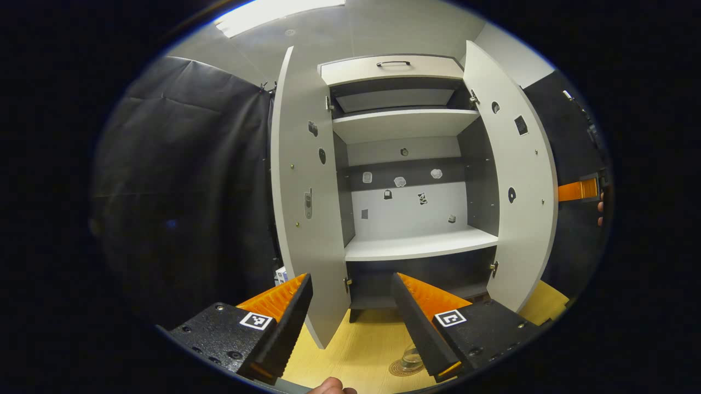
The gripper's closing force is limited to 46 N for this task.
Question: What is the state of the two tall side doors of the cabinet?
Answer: Both of the tall side doors are open.

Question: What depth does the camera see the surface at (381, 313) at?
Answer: about 0.542m

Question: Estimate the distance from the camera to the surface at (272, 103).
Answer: about 0.846m

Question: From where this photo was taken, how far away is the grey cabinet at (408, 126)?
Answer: about 0.538m

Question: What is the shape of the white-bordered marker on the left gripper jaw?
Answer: The marker is square.

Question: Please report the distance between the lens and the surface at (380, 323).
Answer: about 0.482m

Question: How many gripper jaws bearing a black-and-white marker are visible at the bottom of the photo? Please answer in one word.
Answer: Two

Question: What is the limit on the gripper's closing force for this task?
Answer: The gripper's closing force is limited to 46 N.

